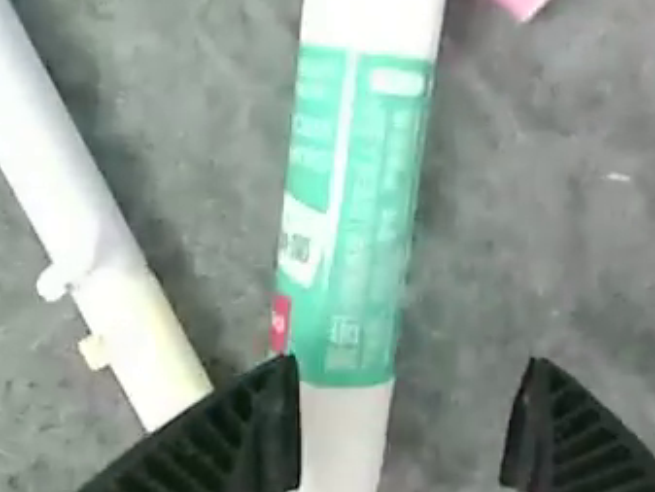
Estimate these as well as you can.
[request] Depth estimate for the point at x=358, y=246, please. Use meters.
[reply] Approx. 0.13m.
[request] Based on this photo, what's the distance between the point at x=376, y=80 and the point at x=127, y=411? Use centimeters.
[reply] Approx. 7cm.
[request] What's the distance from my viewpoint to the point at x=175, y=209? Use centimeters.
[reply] Approx. 14cm.
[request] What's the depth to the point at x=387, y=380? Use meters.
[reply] Approx. 0.14m.
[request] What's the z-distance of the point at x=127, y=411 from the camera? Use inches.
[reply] Approx. 6in.
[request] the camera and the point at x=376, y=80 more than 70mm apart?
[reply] Yes.
